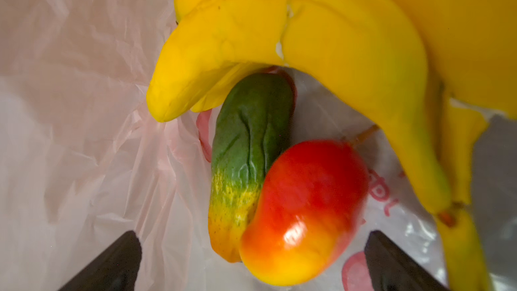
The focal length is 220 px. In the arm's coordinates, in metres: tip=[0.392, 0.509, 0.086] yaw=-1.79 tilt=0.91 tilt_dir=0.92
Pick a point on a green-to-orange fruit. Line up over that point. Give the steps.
Green-to-orange fruit: pixel (251, 140)
Going straight down, the gripper lands at: (282, 225)
Gap right in the picture ≈ -0.032 m
Gap up in the picture ≈ 0.031 m
Picture right, in the arm's axes = (cos(yaw), sin(yaw)) = (cos(-1.79), sin(-1.79)) = (-0.217, -0.976)
Picture up, in the arm's axes = (-sin(yaw), cos(yaw)) = (0.976, -0.217)
Move = gap right · picture right + gap up · picture up = -0.032 · (-0.217, -0.976) + 0.031 · (0.976, -0.217) = (0.037, 0.025) m
Target = tip + move = (0.392, 0.509) + (0.037, 0.025) = (0.429, 0.534) m
Distance to move = √(0.037² + 0.025²) = 0.045 m
Lined up already (within 0.02 m)? 0.045 ≥ 0.02, so no
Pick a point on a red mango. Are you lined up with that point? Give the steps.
Red mango: pixel (304, 246)
Going straight down, the gripper lands at: (282, 225)
Gap right in the picture ≈ 0.010 m
Gap up in the picture ≈ -0.008 m
Picture right, in the arm's axes = (cos(yaw), sin(yaw)) = (cos(-1.79), sin(-1.79)) = (-0.217, -0.976)
Picture up, in the arm's axes = (-sin(yaw), cos(yaw)) = (0.976, -0.217)
Move = gap right · picture right + gap up · picture up = 0.010 · (-0.217, -0.976) + (-0.008) · (0.976, -0.217) = (-0.010, -0.008) m
Target = tip + move = (0.392, 0.509) + (-0.010, -0.008) = (0.382, 0.501) m
Distance to move = √((-0.010)² + (-0.008)²) = 0.013 m
Lined up (within 0.02 m)? 0.013 < 0.02, so yes
